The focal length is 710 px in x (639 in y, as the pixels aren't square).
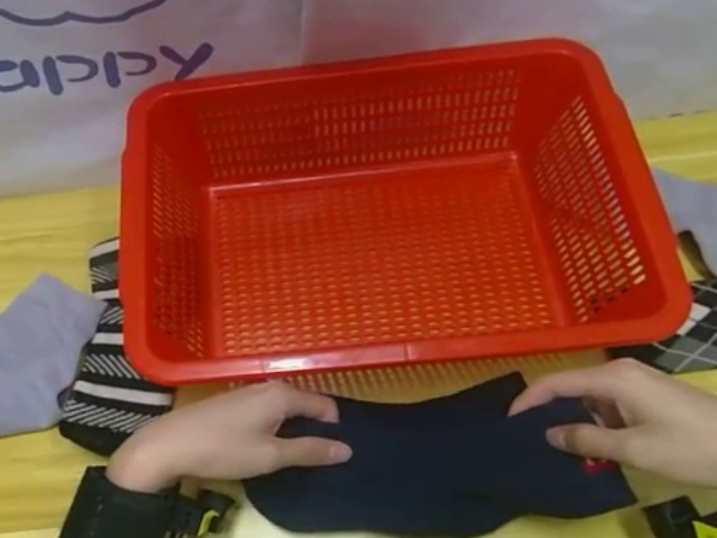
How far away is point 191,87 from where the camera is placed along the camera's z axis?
0.540m

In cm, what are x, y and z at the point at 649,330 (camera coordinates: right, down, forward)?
(17.4, 4.2, 45.3)

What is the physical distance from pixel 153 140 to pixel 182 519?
302 mm

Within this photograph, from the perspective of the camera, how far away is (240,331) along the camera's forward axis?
1.823 ft

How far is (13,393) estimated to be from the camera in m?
0.510

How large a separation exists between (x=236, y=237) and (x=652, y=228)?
311 millimetres

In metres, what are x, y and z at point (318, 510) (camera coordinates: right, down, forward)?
(-0.027, 0.182, 0.474)

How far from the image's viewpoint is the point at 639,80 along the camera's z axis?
2.023ft

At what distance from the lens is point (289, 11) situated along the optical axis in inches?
19.57

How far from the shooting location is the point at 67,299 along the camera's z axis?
0.558 m

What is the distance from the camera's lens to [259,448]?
0.405 metres

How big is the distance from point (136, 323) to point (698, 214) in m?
0.451

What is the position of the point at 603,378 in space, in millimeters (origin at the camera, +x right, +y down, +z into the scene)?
(132, 67, 406)

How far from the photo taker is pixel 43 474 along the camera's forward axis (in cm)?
48.7

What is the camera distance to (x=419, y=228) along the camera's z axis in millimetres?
604

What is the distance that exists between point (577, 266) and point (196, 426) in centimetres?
31.2
